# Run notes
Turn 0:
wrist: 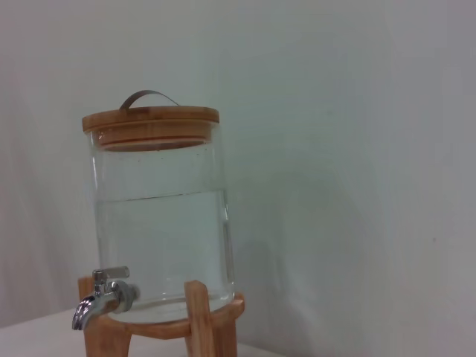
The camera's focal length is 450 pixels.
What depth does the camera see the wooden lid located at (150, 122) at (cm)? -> 45 cm
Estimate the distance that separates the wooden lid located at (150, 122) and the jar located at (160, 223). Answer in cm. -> 10 cm
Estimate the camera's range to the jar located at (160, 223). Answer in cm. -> 46 cm
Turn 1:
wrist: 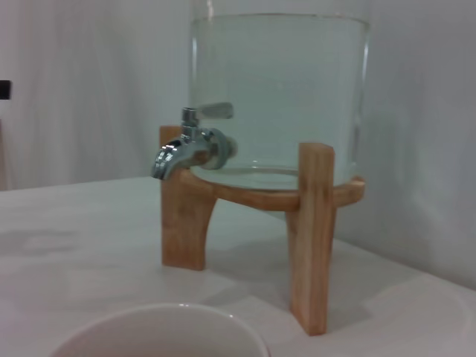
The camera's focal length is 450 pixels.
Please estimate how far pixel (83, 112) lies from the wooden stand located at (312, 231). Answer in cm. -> 99 cm
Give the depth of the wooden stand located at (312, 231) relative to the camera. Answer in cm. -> 32 cm
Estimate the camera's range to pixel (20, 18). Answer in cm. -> 147 cm
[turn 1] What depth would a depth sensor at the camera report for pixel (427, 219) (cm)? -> 46 cm
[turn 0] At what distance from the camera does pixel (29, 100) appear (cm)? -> 106 cm
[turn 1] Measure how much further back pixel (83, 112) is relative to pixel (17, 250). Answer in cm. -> 65 cm
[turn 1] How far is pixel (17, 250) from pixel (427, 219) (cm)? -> 45 cm
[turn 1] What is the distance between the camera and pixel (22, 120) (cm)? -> 162 cm
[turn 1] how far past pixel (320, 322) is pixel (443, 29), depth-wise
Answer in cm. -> 8 cm
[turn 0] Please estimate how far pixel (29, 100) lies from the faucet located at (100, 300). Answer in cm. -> 77 cm
